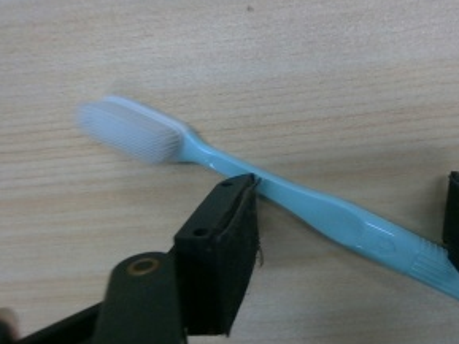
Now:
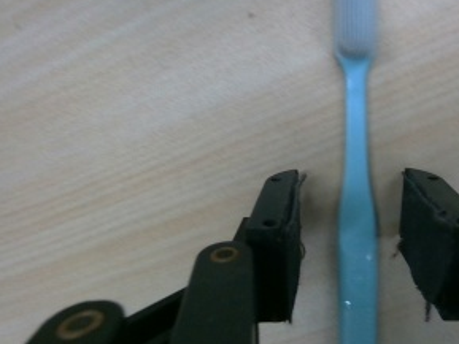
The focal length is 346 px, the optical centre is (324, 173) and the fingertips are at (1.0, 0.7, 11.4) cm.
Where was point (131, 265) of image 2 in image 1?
[54, 227]
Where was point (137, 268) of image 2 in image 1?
[60, 232]
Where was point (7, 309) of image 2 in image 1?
out of view
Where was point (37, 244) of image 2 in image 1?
out of view
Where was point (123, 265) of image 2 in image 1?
[45, 225]
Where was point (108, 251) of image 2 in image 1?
[33, 206]
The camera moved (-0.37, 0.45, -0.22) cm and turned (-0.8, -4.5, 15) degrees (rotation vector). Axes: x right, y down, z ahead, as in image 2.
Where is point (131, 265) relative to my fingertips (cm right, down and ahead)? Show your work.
Same point in image 1: (54, 227)
Lens distortion: small
With the camera's turn undone = (54, 227) rotated by (0.8, 4.5, -15) degrees = (117, 280)
Shift in y = 280 - 265 = 15 px
Pixels from centre = 280 - 173 = 107 px
Depth = (focal length × move down - pixels from centre × move ahead) / shift = (346 × 0.45 - 107 × (-0.22)) / 15 = (155.7 - (-23.54)) / 15 = 179.24 / 15 = 11.9 cm
Right of the camera = (x - centre x) × depth / focal length = (131 - 324) × 11.9 / 346 = -6.6 cm
Down from the camera = (y - centre y) × depth / focal length = (265 - 173) × 11.9 / 346 = 3.2 cm
Offset = (right, down, depth) - fingertips = (-6.6, 3.2, 11.9) - (1.0, 0.7, 11.4) = (-7.6, 2.5, 0.5) cm
Would the fingertips close on that exact spot? no
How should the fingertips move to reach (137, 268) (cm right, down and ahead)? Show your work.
Same point in image 1: (60, 232)
Lens distortion: small
With the camera's turn undone = (60, 232) rotated by (0.8, 4.5, -15) degrees = (123, 283)
Shift in y = 283 - 268 = 15 px
Pixels from centre = 283 - 173 = 110 px
Depth = (focal length × move down - pixels from centre × move ahead) / shift = (346 × 0.45 - 110 × (-0.22)) / 15 = (155.7 - (-24.2)) / 15 = 179.9 / 15 = 12.0 cm
Right of the camera = (x - centre x) × depth / focal length = (137 - 324) × 12.0 / 346 = -6.5 cm
Down from the camera = (y - centre y) × depth / focal length = (268 - 173) × 12.0 / 346 = 3.3 cm
Offset = (right, down, depth) - fingertips = (-6.5, 3.3, 12.0) - (1.0, 0.7, 11.4) = (-7.5, 2.6, 0.6) cm
Would the fingertips close on that exact spot? no
